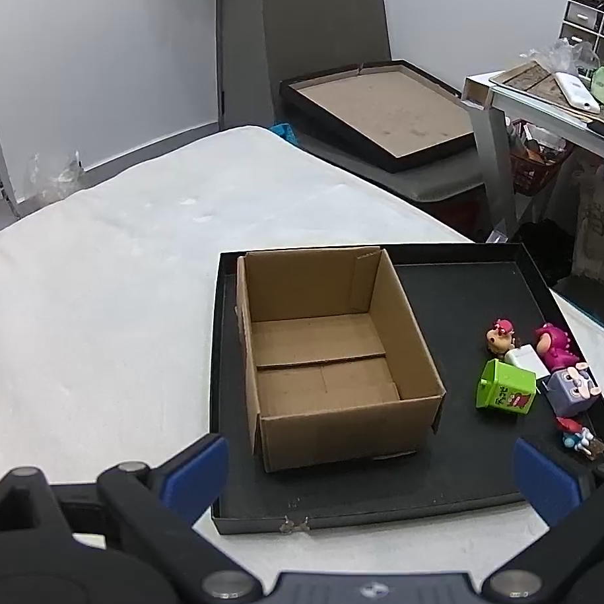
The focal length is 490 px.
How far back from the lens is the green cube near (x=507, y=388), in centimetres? Roughly 47.4 cm from the viewpoint.
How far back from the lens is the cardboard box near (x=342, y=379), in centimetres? Roughly 50.4 cm from the viewpoint.
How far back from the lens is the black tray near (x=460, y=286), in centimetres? Roughly 63.3 cm from the viewpoint.
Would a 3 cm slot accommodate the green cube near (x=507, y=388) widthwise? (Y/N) N
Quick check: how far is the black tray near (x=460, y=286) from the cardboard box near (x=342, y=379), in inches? Around 8.7 in, point to point.
